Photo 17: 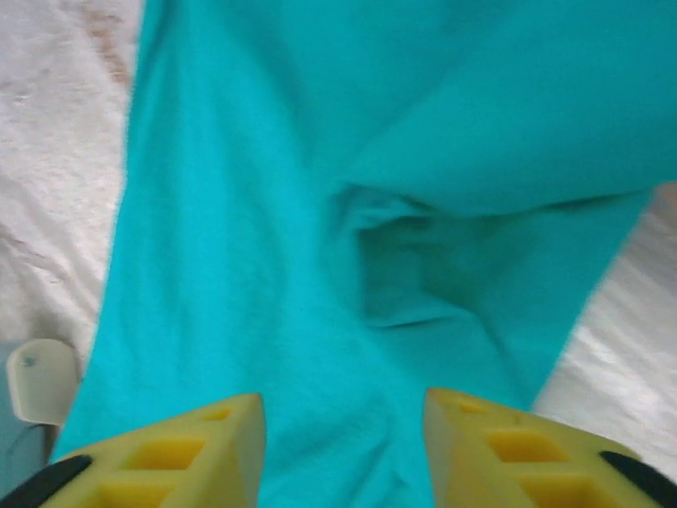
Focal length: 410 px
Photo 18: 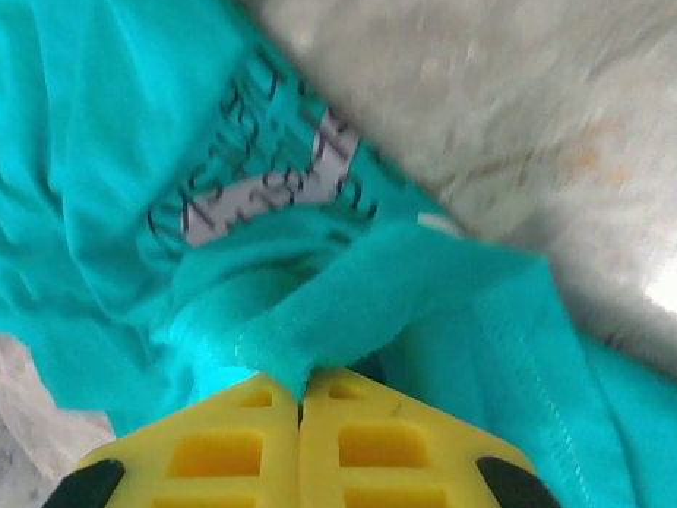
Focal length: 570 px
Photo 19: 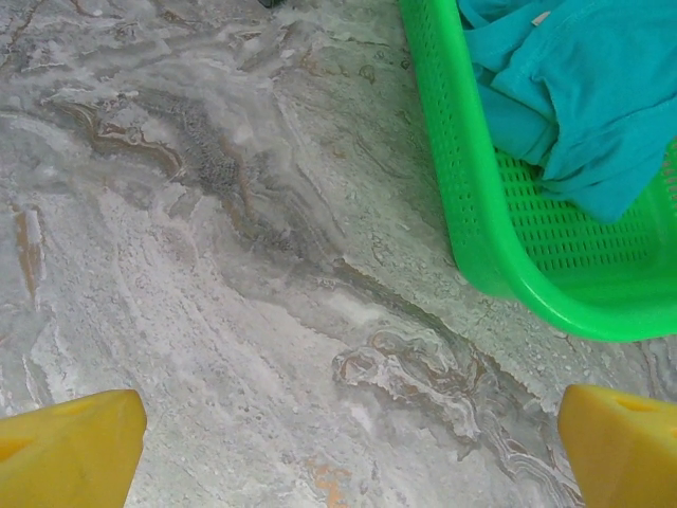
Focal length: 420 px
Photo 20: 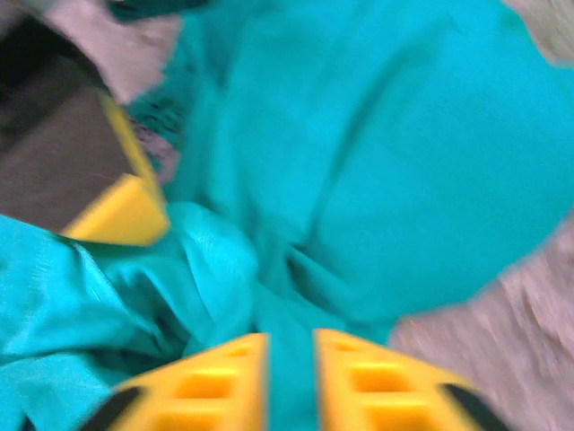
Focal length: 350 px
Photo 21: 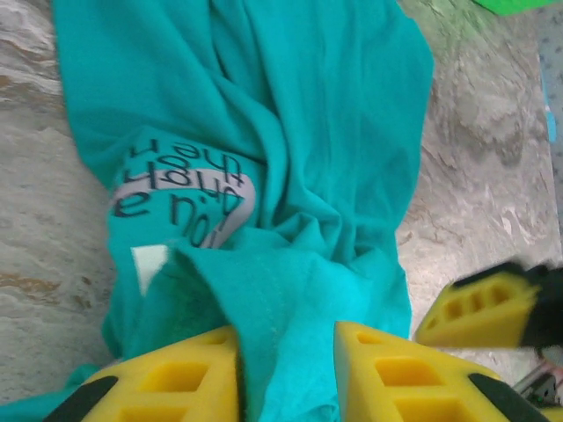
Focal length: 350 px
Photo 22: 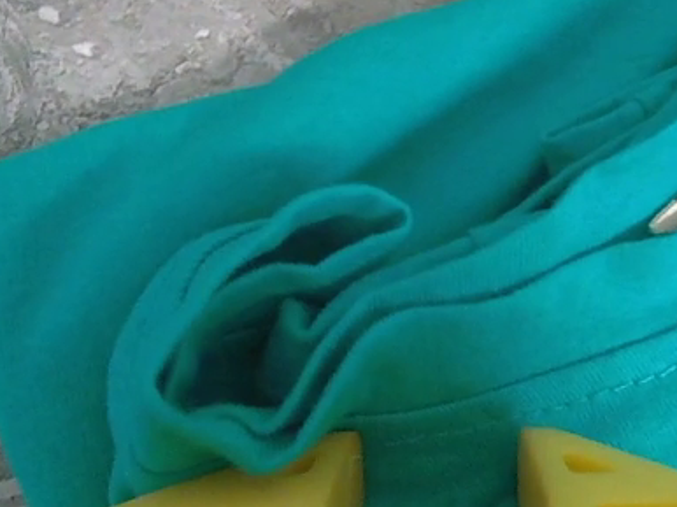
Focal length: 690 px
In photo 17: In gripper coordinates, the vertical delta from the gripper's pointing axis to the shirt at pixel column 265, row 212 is 1.3 cm up.
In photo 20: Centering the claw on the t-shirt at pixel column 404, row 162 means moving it 6.7 cm to the right and 1.4 cm up.
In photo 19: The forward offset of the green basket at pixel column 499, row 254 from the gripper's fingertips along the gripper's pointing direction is 10.3 cm.
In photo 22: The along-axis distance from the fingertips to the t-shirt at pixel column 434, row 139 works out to 2.9 cm.
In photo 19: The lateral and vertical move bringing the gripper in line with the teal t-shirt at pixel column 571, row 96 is 14.4 cm to the right and 5.0 cm up.
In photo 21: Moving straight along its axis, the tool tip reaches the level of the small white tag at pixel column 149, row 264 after 3.2 cm.
